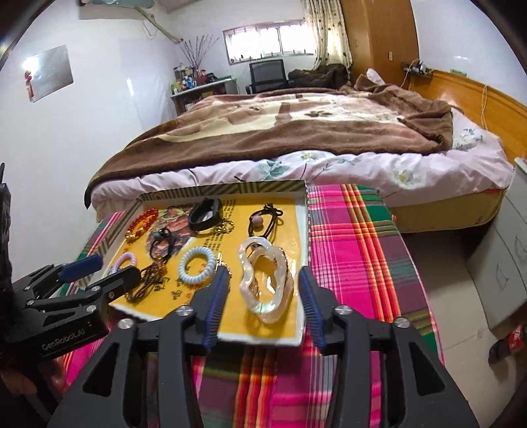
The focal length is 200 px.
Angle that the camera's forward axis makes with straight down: 50°
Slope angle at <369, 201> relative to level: 0°
